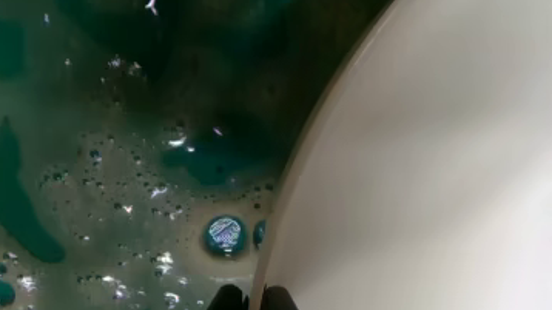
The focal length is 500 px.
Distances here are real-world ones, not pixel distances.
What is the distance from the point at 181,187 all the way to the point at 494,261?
0.08 metres

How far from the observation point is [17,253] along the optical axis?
0.13 meters

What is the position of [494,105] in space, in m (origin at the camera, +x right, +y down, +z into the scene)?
(0.044, -0.010, 0.103)

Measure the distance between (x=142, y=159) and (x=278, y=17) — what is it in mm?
48

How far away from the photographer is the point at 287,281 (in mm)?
101

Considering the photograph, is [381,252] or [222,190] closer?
[381,252]

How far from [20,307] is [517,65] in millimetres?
138

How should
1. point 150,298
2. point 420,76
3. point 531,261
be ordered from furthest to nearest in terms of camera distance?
point 150,298, point 531,261, point 420,76

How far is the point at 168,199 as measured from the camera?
0.13 m

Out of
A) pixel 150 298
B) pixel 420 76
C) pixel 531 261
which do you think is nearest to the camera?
pixel 420 76

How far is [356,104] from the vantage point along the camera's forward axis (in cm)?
9.7

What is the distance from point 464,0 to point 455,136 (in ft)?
0.09

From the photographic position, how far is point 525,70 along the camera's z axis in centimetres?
10.2

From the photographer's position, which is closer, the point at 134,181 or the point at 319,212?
the point at 319,212

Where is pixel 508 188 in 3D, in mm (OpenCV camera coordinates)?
(50, 7, 111)

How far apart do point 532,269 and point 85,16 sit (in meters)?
0.12

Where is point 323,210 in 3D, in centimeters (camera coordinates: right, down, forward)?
(0.9, 1.1, 10.1)

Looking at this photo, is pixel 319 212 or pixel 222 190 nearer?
pixel 319 212

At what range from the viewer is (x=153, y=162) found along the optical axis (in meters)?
0.12

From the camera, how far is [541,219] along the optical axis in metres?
0.12

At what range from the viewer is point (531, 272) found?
11.9cm

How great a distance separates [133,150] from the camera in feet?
0.40

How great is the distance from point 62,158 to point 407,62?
0.08m
